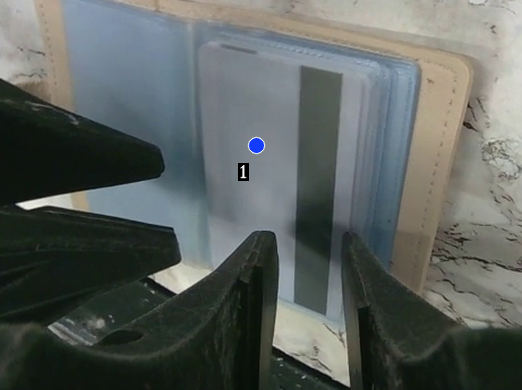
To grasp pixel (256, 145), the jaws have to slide left.
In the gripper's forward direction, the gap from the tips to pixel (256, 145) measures 26mm.
